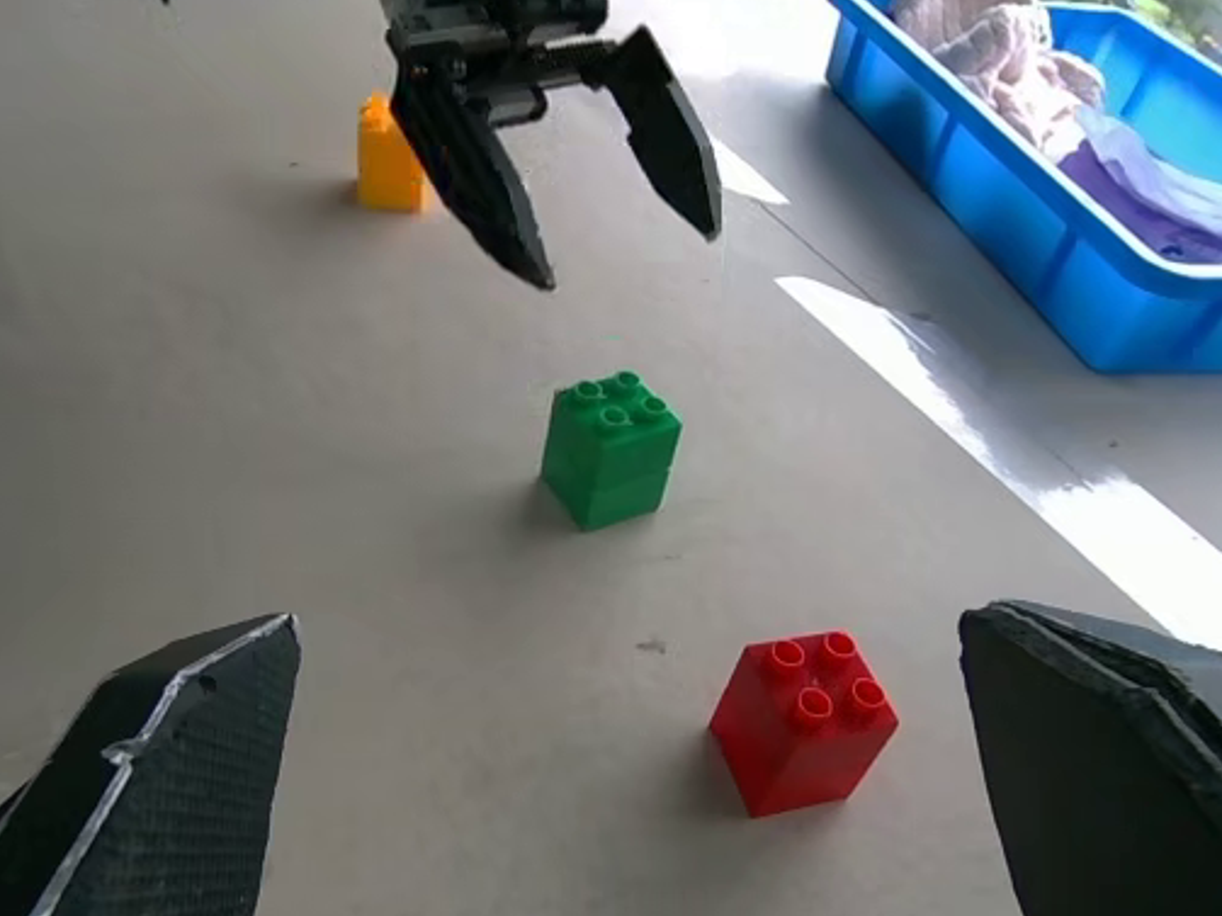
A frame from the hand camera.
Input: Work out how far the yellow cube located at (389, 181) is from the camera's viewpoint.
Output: Looks like 16.2 inches.
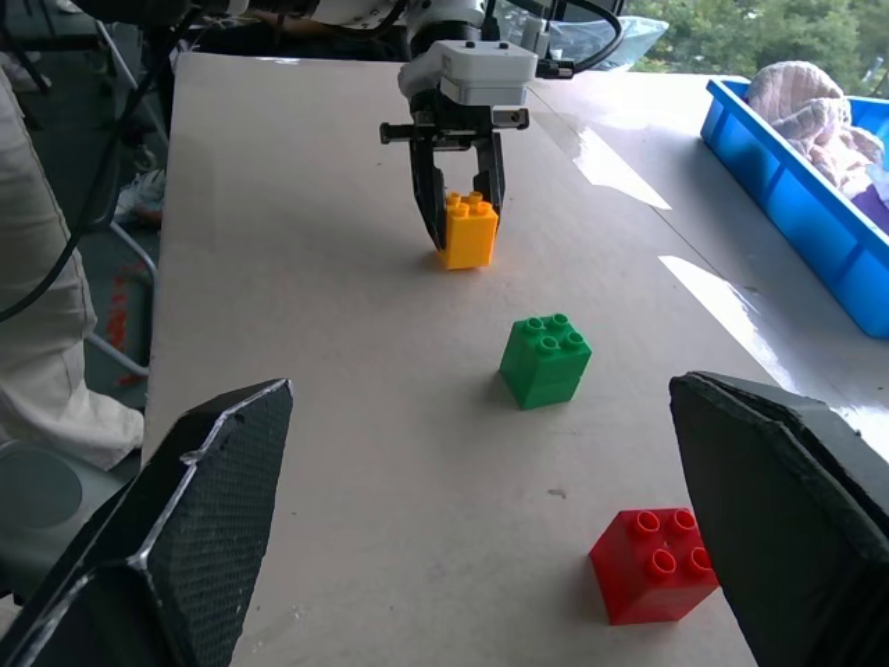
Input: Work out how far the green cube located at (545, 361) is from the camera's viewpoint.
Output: Looks like 10.2 inches.
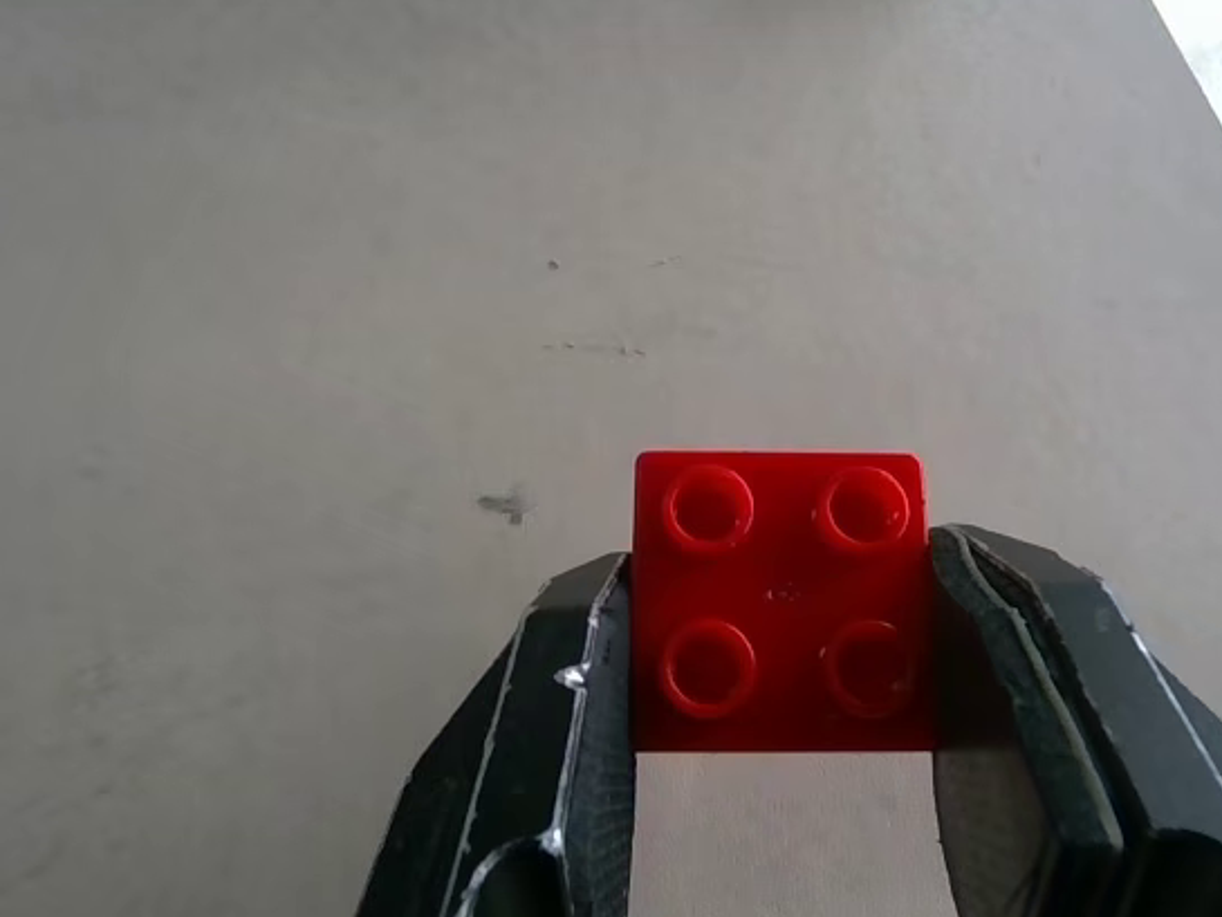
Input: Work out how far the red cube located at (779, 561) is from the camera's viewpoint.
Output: Looks like 3.4 inches.
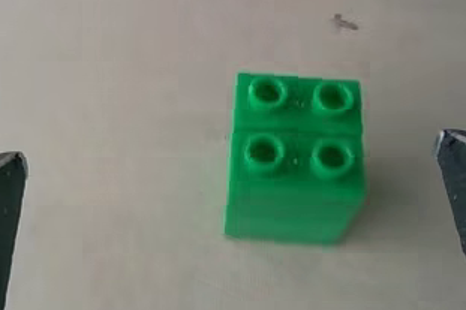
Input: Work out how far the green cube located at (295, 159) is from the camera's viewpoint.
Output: Looks like 5.5 inches.
